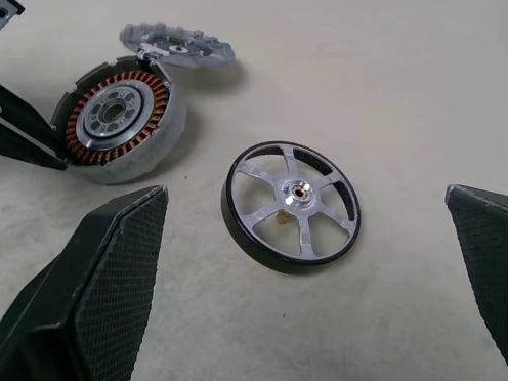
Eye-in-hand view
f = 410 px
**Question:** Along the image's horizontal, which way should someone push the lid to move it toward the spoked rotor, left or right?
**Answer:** right

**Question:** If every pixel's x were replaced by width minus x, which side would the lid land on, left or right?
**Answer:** right

